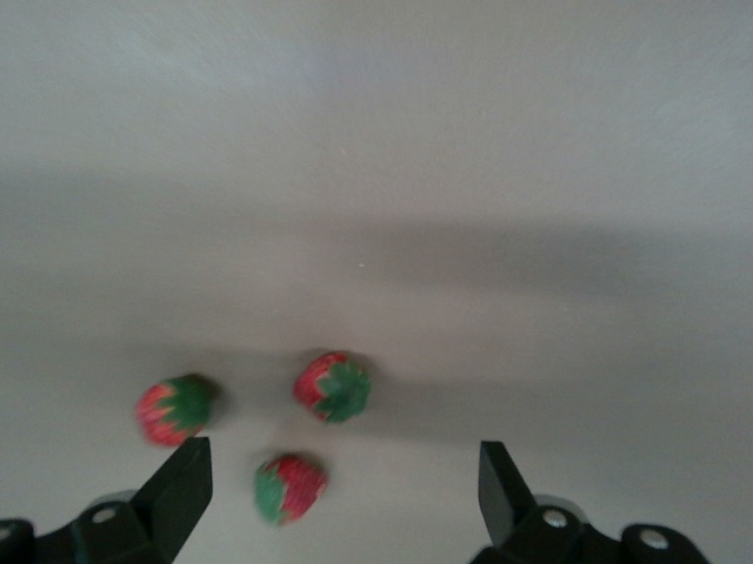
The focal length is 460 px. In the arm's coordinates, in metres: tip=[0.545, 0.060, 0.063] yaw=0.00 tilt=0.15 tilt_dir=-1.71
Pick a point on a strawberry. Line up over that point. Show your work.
Strawberry: pixel (333, 387)
Where the gripper would land: (356, 391)
Error right in the image ~ -0.010 m
Error up in the image ~ 0.003 m
Image right, in the arm's axes = (cos(yaw), sin(yaw)) = (cos(0.00), sin(0.00)) = (1.000, 0.000)
Image up, in the arm's axes = (-sin(yaw), cos(yaw)) = (0.000, 1.000)
Move = error right * image right + error up * image up = -0.010 * (1.000, 0.000) + 0.003 * (0.000, 1.000) = (-0.010, 0.003) m
Goal = tip + move = (0.545, 0.060) + (-0.010, 0.003) = (0.535, 0.063) m
Length of the move = sqrt((-0.010)**2 + 0.003**2) = 0.010 m
Lined up already (within 0.02 m)? 0.010 < 0.02, so yes
